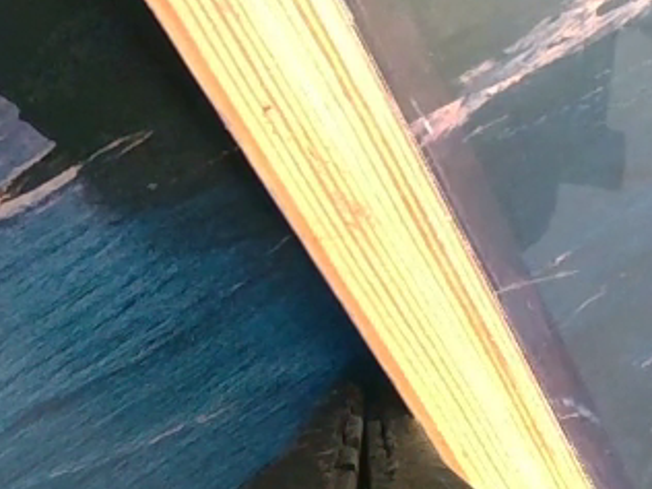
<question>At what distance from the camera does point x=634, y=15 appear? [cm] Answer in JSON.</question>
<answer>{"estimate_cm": 13.2}</answer>
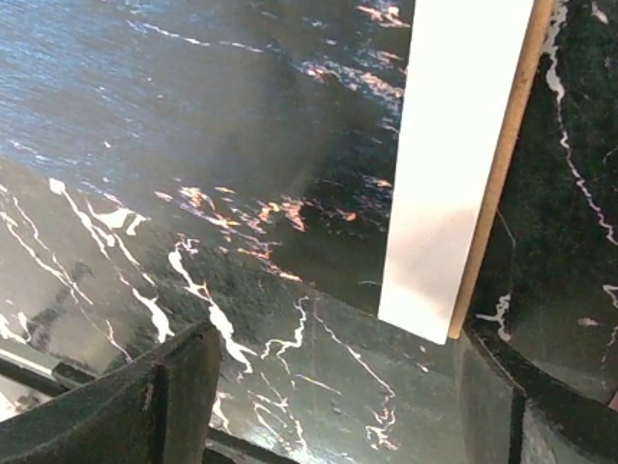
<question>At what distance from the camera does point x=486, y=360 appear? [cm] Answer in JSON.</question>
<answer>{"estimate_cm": 11.2}</answer>
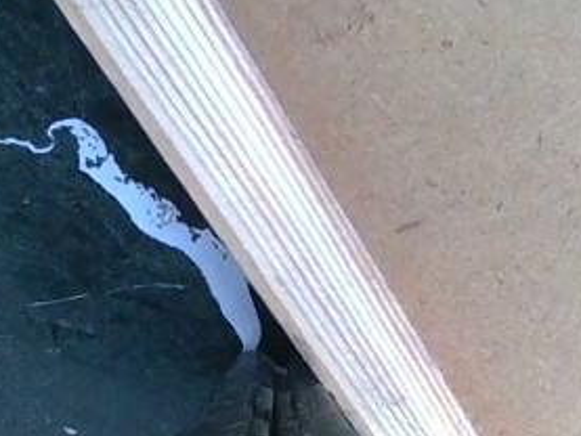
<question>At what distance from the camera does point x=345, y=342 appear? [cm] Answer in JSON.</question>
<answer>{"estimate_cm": 12.7}</answer>
